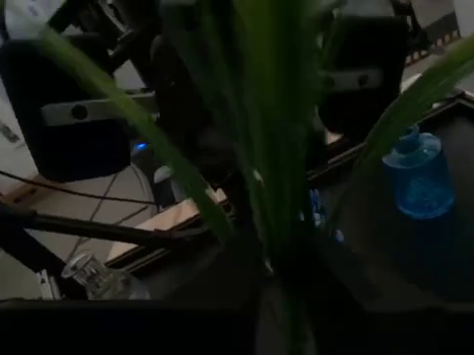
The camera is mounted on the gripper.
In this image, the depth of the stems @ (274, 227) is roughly nine centimetres.
